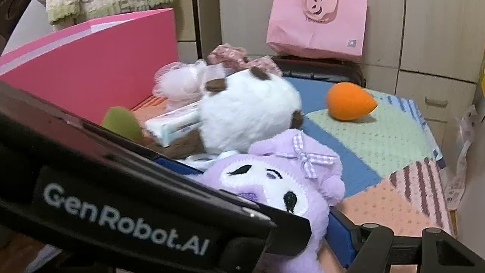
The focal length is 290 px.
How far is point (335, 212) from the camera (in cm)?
13.6
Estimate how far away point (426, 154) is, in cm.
24.6
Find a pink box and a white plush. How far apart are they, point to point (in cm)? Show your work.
Pink box: at (88, 67), depth ≈ 25.4 cm
White plush: at (254, 109), depth ≈ 20.8 cm
Difference in the image plane ≈ 18.8 cm
Depth difference = 25.4 − 20.8 = 4.6 cm
Total distance = √(difference in the image plane² + depth difference²) = √(18.8² + 4.6²) = 19.4 cm
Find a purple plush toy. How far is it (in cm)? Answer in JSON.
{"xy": [291, 173], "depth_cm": 14.7}
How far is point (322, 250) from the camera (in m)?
0.159
